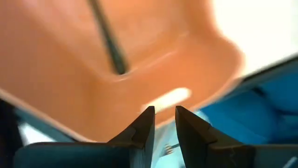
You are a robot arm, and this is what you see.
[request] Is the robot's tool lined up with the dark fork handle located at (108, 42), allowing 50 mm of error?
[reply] nope
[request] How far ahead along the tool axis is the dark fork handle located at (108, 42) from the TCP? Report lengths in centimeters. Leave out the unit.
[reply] 7.0
